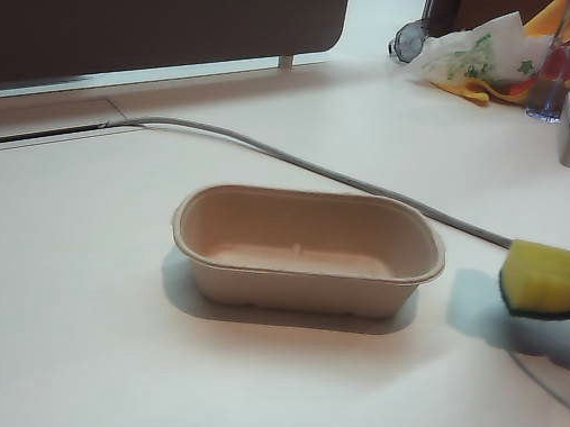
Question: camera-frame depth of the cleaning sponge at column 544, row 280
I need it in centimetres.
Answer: Roughly 31.8 centimetres.

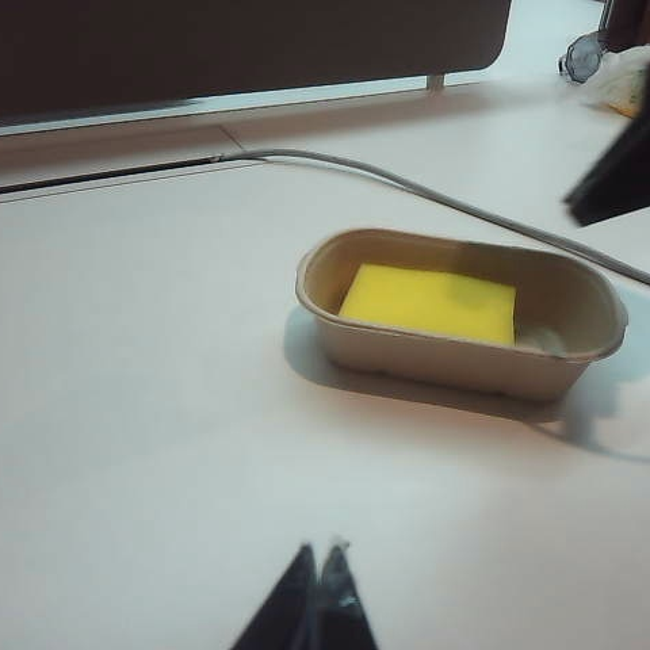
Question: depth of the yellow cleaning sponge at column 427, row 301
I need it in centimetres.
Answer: Roughly 37.4 centimetres.

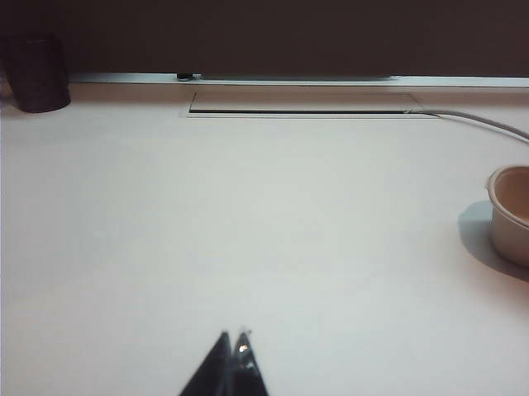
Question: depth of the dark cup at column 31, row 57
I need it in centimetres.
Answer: Roughly 52.1 centimetres.

